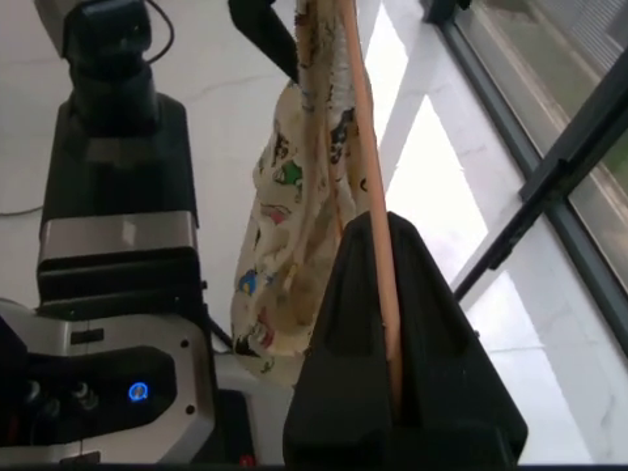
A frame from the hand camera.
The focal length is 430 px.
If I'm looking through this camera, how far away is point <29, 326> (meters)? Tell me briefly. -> The depth is 0.365 m.
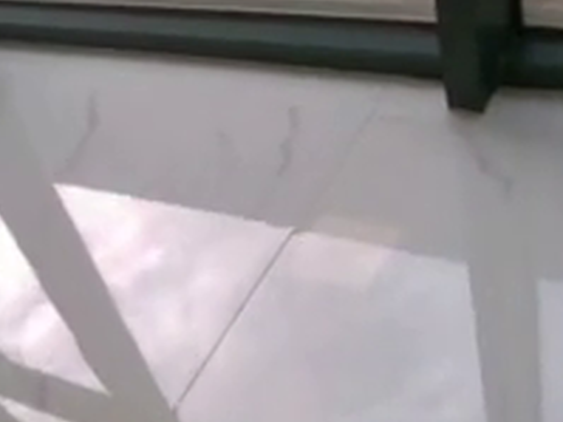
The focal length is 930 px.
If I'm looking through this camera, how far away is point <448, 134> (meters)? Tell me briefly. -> The depth is 1.786 m.
